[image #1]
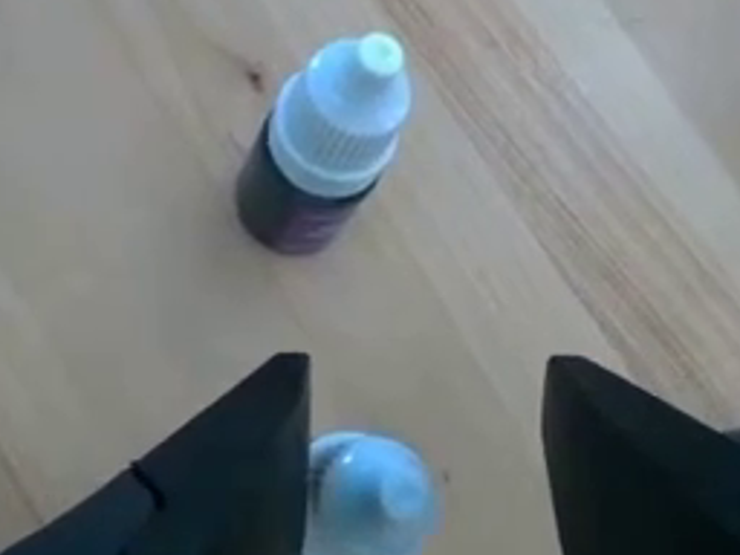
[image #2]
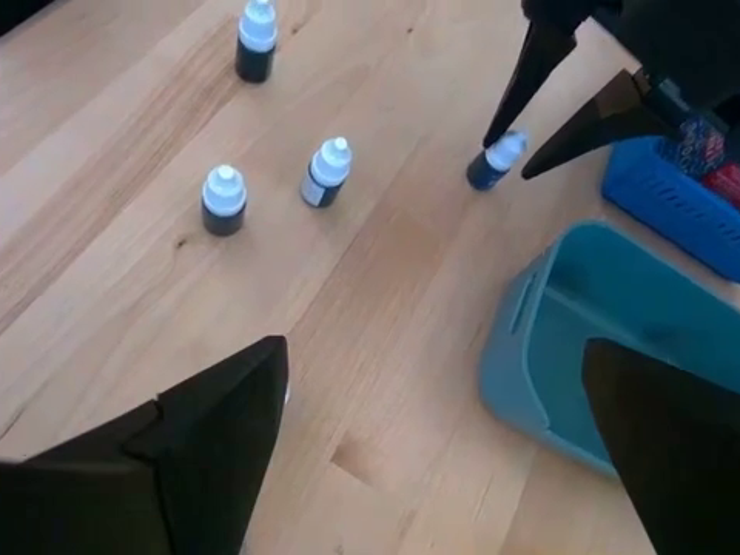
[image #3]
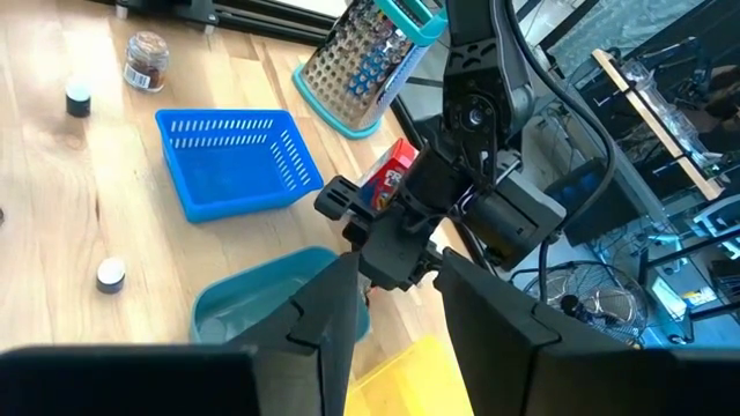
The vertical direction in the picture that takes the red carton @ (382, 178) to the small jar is up.
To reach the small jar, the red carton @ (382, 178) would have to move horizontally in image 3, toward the left.
